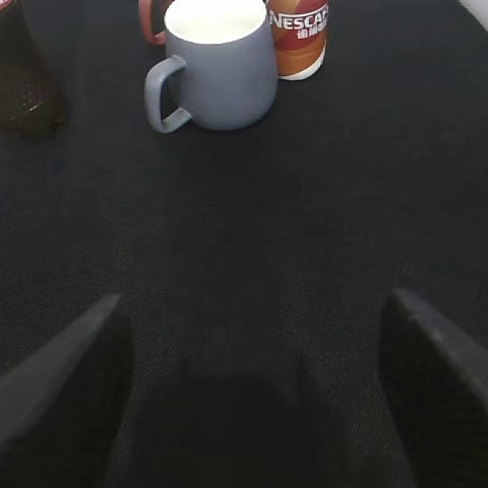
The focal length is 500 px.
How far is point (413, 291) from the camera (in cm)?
25.2
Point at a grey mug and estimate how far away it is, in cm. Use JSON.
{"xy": [215, 66], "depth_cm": 29.2}
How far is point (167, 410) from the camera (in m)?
0.225
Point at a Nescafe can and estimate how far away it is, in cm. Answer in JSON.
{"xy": [299, 36], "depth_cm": 33.3}
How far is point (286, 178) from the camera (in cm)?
30.1
